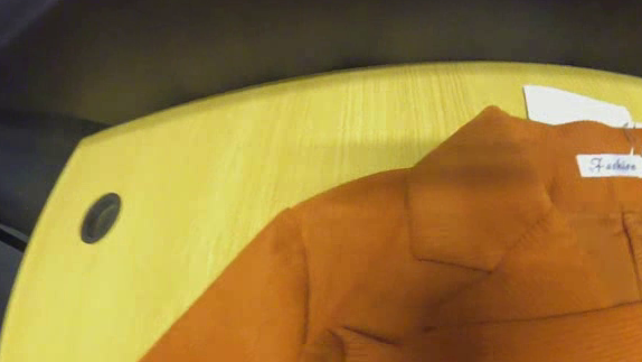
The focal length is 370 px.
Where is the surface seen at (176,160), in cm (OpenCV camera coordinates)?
(-12.5, -2.5, 29.9)

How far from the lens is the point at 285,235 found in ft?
0.648

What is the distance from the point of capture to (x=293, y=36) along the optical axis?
27.3 cm

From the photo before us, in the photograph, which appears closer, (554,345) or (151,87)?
(554,345)

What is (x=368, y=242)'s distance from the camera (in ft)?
0.605

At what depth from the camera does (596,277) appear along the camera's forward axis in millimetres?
133

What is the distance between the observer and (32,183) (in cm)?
41.0

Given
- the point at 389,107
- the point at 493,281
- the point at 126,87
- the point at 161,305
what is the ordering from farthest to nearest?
the point at 126,87, the point at 389,107, the point at 161,305, the point at 493,281

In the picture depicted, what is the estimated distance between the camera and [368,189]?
0.202 m

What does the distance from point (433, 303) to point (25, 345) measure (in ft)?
1.198

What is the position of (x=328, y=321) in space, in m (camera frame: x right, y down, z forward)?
(0.004, 0.076, 0.161)

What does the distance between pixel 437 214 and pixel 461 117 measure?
0.101 metres

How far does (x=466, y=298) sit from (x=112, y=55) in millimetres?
339

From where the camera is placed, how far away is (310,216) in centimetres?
20.2

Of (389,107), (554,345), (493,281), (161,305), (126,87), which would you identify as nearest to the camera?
(554,345)

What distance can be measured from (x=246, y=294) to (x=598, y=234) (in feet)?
0.642

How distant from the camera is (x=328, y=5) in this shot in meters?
0.240

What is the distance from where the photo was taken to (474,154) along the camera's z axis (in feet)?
0.617

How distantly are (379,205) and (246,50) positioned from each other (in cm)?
19.5

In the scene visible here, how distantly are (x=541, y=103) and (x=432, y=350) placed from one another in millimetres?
208

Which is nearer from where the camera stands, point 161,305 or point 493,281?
point 493,281

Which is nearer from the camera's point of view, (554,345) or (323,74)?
(554,345)

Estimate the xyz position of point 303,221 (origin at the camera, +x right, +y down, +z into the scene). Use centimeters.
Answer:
(-1.0, 2.6, 20.2)
